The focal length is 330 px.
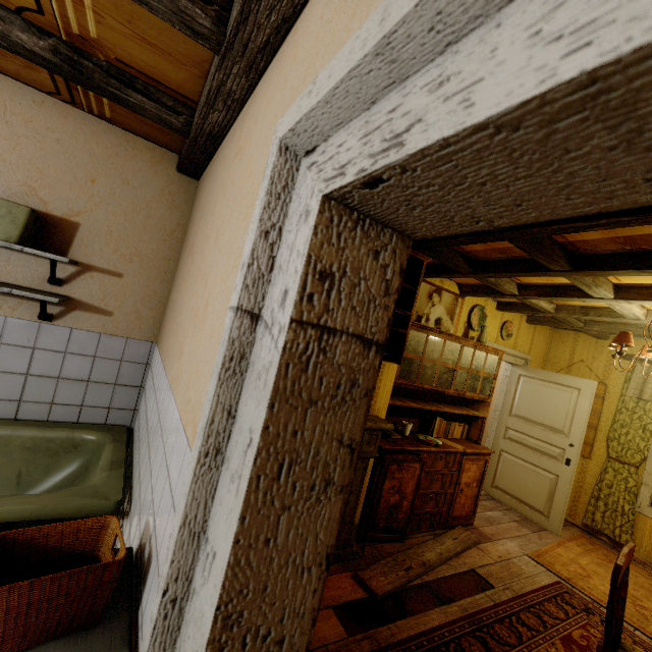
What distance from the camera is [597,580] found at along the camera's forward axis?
3.50 m

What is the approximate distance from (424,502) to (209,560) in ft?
11.6

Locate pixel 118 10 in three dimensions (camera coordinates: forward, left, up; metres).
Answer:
(1.30, 0.83, 1.26)

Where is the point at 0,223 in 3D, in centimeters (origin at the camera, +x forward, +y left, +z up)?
(186, 185, 58)

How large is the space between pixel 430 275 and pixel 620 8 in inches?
145

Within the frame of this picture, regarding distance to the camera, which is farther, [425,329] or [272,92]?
[425,329]

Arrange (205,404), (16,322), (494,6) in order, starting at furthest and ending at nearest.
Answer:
(16,322) > (205,404) > (494,6)

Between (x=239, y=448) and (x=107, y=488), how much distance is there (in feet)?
5.40

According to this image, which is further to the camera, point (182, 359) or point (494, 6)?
point (182, 359)

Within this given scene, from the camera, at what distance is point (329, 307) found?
1.94 feet

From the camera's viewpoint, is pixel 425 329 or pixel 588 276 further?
pixel 425 329

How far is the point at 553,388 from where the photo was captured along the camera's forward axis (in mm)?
4680

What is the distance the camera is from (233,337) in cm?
66

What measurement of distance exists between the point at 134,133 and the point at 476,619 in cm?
446

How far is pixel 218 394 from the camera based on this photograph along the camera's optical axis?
660 millimetres

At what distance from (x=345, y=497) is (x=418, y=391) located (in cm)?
357

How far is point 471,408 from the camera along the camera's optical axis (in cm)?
436

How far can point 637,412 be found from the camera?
14.6ft

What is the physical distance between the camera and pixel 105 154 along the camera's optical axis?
2.30 m

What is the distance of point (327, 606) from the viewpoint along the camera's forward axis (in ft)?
7.59

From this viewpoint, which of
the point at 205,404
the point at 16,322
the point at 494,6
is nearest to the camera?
the point at 494,6

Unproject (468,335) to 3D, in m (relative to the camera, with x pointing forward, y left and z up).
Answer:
(4.52, -1.97, -0.13)

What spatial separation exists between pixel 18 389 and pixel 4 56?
78.4 inches
